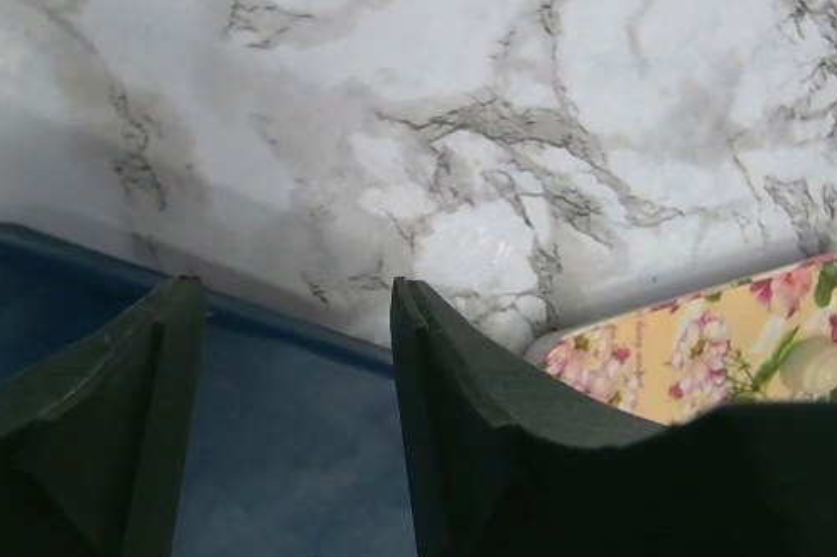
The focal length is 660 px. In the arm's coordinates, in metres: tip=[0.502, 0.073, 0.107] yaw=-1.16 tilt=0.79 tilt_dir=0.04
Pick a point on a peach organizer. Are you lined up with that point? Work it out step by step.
Peach organizer: at (777, 336)
Going straight down, the gripper lands at: (219, 228)
Offset right in the picture ≈ 0.280 m
Offset up in the picture ≈ -0.072 m
Picture right, in the arm's axes = (cos(yaw), sin(yaw)) = (cos(-1.16), sin(-1.16)) = (0.399, -0.917)
Picture up, in the arm's axes = (-sin(yaw), cos(yaw)) = (0.917, 0.399)
Move = offset right · picture right + offset up · picture up = 0.280 · (0.399, -0.917) + (-0.072) · (0.917, 0.399) = (0.046, -0.285) m
Target = tip + move = (0.502, 0.073) + (0.046, -0.285) = (0.548, -0.212) m
Distance to move = √(0.046² + (-0.285)²) = 0.289 m
Lined up (within 0.02 m)? 0.289 ≥ 0.02, so no
